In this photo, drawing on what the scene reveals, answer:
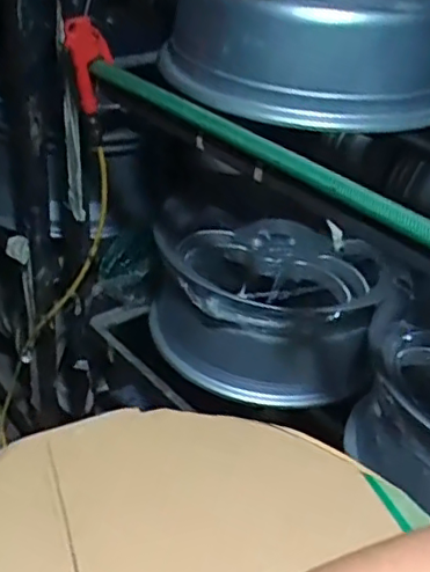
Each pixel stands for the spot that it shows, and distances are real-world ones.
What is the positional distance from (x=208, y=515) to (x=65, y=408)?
134.1 centimetres

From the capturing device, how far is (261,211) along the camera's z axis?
141.0 cm

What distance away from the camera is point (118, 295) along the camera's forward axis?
141.0 centimetres

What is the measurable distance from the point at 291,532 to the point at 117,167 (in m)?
1.203

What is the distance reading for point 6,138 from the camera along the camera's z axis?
1363mm

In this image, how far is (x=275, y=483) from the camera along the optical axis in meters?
0.545

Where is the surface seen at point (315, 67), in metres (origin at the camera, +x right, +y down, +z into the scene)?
(0.126, -0.274, 0.881)

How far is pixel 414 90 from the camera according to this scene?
3.086 ft

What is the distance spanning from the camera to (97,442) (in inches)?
21.67

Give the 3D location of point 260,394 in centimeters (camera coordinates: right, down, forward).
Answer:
(8.1, 19.6, 122.4)

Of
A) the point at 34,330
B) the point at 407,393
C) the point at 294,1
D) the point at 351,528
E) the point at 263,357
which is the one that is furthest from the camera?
the point at 34,330

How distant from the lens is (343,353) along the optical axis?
46.23 inches

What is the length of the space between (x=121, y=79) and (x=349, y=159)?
460 millimetres

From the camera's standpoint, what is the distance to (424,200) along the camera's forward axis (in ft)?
4.487

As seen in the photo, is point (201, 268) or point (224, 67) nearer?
point (224, 67)

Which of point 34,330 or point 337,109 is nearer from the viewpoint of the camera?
point 337,109

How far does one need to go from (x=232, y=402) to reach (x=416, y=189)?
0.536 meters

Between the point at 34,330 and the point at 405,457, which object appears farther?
the point at 34,330

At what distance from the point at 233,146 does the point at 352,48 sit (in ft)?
0.654

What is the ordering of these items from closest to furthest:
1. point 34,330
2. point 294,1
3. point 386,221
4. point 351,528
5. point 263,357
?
point 351,528
point 386,221
point 294,1
point 263,357
point 34,330

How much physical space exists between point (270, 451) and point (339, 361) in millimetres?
645

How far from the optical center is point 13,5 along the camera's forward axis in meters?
1.178

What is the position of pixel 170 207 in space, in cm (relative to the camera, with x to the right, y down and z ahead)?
(-9.0, -15.8, 138.4)
